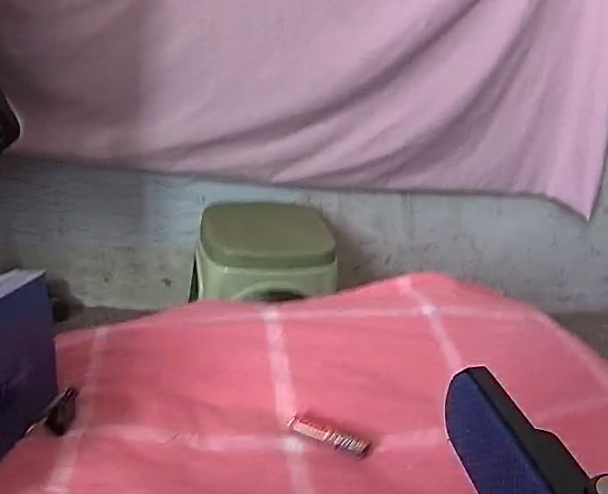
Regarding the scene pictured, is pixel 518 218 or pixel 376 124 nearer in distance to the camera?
pixel 376 124

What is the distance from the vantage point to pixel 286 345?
1.021ft

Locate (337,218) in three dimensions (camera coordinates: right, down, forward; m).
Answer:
(0.073, -0.060, 1.169)

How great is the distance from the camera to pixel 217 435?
24.4 cm

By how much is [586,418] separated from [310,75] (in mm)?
830

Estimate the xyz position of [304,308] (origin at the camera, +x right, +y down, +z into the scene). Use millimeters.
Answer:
(0, 40, 348)

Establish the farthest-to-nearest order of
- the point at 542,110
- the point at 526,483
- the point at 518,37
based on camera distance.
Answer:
the point at 542,110 > the point at 518,37 > the point at 526,483

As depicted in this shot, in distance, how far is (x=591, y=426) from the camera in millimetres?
265

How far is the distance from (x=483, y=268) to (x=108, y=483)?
1.214 metres

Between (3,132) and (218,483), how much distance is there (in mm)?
760

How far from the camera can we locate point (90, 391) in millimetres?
266

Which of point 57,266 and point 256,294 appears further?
point 57,266

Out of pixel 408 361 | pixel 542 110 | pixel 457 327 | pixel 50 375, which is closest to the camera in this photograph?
pixel 50 375

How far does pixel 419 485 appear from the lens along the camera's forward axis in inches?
9.08

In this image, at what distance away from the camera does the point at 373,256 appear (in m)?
1.227

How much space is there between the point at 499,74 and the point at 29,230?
106.4 cm

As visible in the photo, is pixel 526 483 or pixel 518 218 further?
pixel 518 218

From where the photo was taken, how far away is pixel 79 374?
0.281 m

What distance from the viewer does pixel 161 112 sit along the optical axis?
3.166 feet

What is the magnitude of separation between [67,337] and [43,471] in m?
0.129

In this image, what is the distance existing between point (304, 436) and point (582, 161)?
3.608 feet

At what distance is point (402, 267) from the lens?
1251 mm

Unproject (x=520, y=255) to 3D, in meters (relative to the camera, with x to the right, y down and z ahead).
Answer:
(0.554, 0.027, 1.293)
